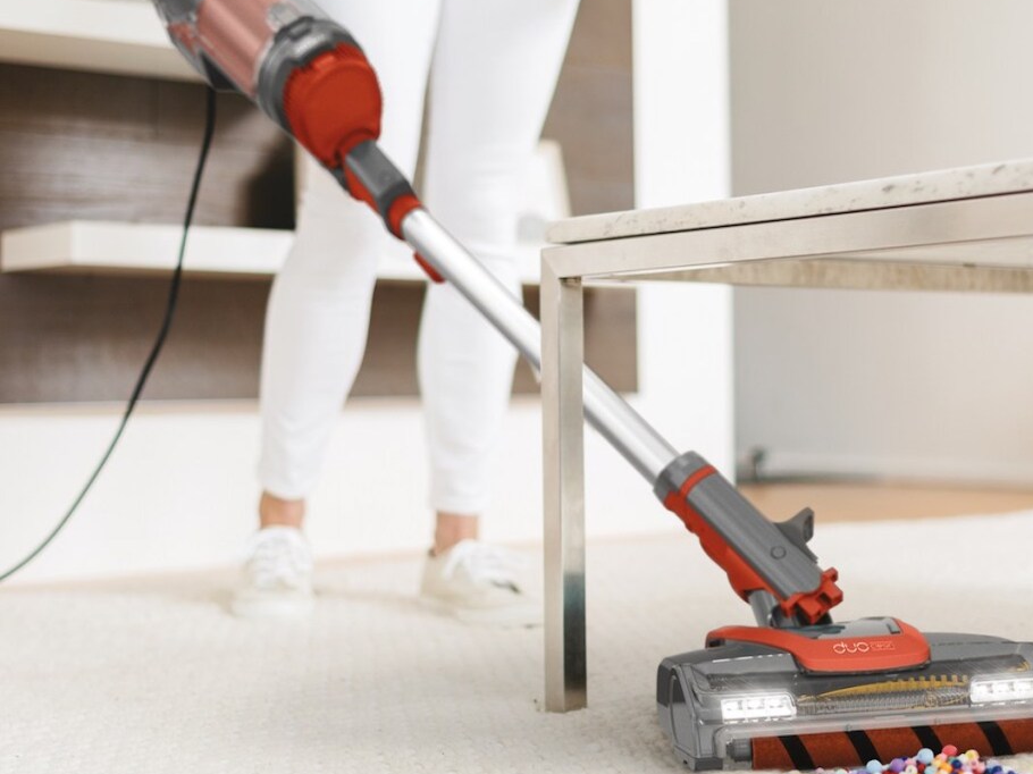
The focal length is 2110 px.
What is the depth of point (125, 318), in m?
2.839
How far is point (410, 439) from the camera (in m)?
3.090
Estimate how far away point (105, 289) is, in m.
2.828
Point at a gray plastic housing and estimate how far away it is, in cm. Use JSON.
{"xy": [854, 696], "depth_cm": 151.0}
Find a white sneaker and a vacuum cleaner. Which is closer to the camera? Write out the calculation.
White sneaker: pixel (479, 585), depth ~ 224.7 cm
Vacuum cleaner: pixel (763, 557), depth ~ 159.3 cm
Comparison: 159.3 < 224.7
Closer to the camera: vacuum cleaner
